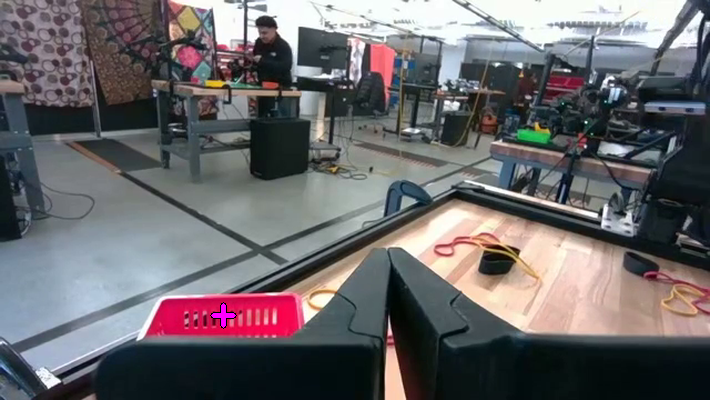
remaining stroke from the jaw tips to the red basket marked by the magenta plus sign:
14.6 centimetres
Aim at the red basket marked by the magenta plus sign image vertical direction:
down
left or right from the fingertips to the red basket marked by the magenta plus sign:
left
